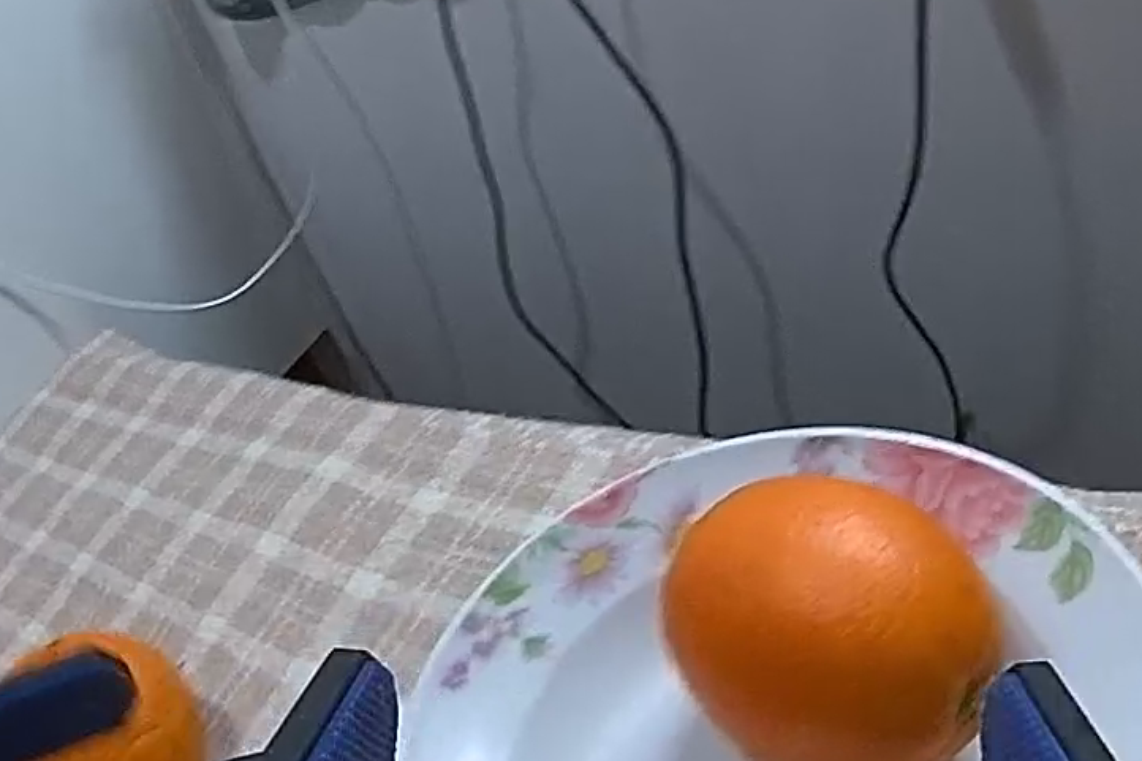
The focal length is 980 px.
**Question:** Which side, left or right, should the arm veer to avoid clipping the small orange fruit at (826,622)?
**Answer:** left

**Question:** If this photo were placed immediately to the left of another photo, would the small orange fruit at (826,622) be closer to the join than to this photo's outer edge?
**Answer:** yes

